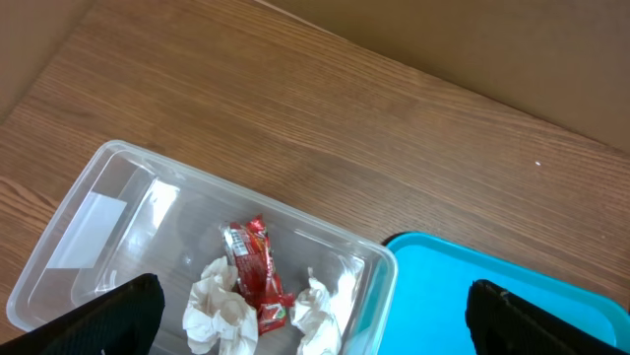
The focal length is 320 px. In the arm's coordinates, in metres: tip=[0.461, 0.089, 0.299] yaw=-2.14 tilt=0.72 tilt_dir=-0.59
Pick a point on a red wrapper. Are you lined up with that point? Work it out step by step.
Red wrapper: pixel (246, 238)
Going straight down, the gripper lands at: (308, 271)
Gap right in the image: about -0.070 m
Gap up in the image: about 0.035 m
Image right, in the arm's axes = (cos(yaw), sin(yaw)) = (cos(-2.14), sin(-2.14)) = (-0.539, -0.842)
Image up, in the arm's axes = (-sin(yaw), cos(yaw)) = (0.842, -0.539)
Move = gap right * image right + gap up * image up = -0.070 * (-0.539, -0.842) + 0.035 * (0.842, -0.539) = (0.067, 0.040) m
Goal = tip + move = (0.461, 0.089) + (0.067, 0.040) = (0.528, 0.129) m
Length of the move = sqrt(0.067^2 + 0.040^2) = 0.078 m
Lined up (within 0.02 m)? 0.078 >= 0.02, so no
